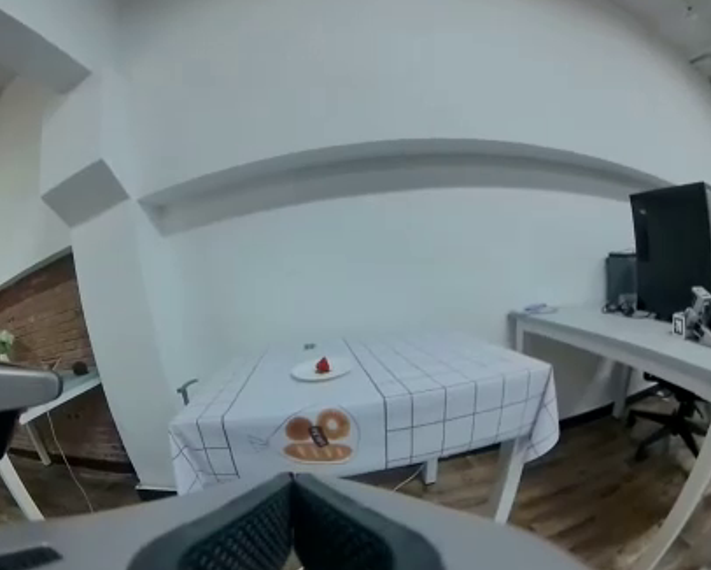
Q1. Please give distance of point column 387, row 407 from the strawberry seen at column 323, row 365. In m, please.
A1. 0.219 m

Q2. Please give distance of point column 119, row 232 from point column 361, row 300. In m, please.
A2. 1.053 m

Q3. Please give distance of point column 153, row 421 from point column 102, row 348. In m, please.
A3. 0.420 m

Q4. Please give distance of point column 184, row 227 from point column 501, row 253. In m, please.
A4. 1.402 m

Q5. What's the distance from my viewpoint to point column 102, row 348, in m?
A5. 0.822 m

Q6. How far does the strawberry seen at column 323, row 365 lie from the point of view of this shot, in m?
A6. 0.608 m

